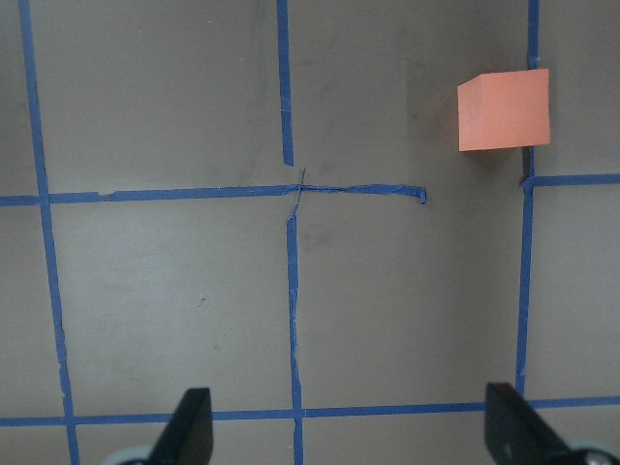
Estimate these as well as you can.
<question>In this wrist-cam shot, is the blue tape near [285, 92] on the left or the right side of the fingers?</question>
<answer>left</answer>
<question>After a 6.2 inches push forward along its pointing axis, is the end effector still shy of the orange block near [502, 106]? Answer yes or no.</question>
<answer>Yes.</answer>
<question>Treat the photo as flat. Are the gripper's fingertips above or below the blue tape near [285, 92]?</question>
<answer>Below.</answer>
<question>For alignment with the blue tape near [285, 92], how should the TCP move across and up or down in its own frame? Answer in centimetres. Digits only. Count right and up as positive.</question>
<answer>-4.0, 16.4</answer>
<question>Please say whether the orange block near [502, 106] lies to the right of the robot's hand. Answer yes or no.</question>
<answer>Yes.</answer>
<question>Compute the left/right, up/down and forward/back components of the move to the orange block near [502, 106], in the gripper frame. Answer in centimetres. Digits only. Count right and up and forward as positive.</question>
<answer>14.6, 14.2, 23.4</answer>
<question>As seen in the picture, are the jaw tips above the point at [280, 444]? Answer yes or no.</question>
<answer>Yes.</answer>
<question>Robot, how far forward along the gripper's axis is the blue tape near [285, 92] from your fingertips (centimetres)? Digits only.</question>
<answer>28.8</answer>
